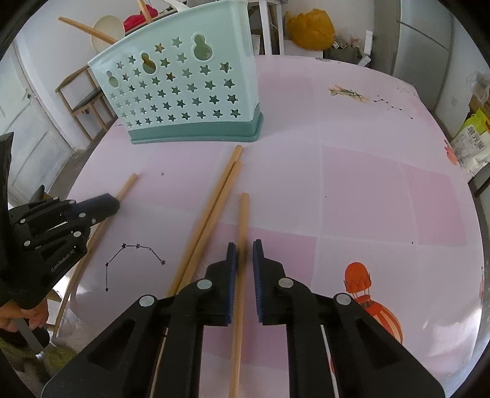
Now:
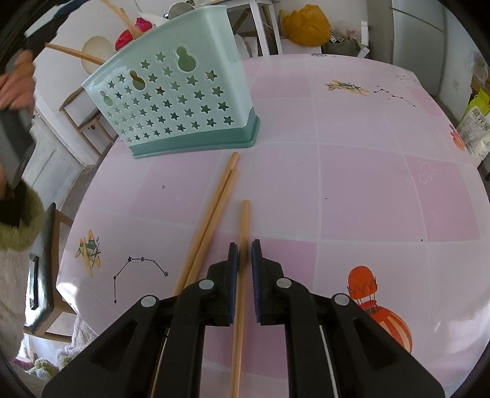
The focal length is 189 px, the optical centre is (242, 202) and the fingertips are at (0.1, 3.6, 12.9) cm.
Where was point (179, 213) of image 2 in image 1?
[179, 201]
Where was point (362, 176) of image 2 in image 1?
[360, 178]
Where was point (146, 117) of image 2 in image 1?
[151, 102]
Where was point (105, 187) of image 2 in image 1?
[100, 171]
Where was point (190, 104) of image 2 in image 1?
[199, 93]
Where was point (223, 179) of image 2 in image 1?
[226, 170]
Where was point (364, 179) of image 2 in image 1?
[362, 181]
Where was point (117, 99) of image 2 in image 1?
[124, 81]
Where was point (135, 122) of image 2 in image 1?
[139, 106]
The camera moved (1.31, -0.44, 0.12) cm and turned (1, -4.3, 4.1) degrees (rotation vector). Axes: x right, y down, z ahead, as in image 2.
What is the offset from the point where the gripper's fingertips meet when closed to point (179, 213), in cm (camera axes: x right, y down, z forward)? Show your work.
Same point in image 1: (179, 201)
Lens distortion: small
Without the rotation = (179, 201) rotated by (-1, 4.3, -4.1) degrees = (195, 208)
Parallax in x = 195 - 179 = 16 px
Pixels from centre = 195 - 242 = -47 px
Depth = (focal length * move right - pixels from centre * move ahead) / parallax = (189 * 1.31 - (-47) * 0.12) / 16 = (247.59 - (-5.64)) / 16 = 253.23 / 16 = 15.8 cm
Right of the camera ≈ -5.5 cm
Down from the camera ≈ 1.0 cm
Offset = (right, down, depth) - fingertips = (-5.5, 1.0, 15.8) - (0.1, 3.6, 12.9) = (-5.6, -2.6, 2.9) cm
Between the fingers? no
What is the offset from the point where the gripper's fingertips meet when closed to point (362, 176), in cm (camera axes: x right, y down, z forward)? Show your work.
Same point in image 1: (360, 178)
Lens distortion: noticeable, but triangulation still works here
Without the rotation = (360, 178) rotated by (-1, 4.3, -4.1) degrees = (378, 171)
Parallax in x = 378 - 362 = 16 px
Pixels from centre = 378 - 242 = 136 px
Depth = (focal length * move right - pixels from centre * move ahead) / parallax = (189 * 1.31 - 136 * 0.12) / 16 = (247.59 - 16.32) / 16 = 231.27 / 16 = 14.5 cm
Right of the camera ≈ 10.9 cm
Down from the camera ≈ -2.3 cm
Offset = (right, down, depth) - fingertips = (10.9, -2.3, 14.5) - (0.1, 3.6, 12.9) = (10.8, -5.9, 1.6) cm
Between the fingers? no
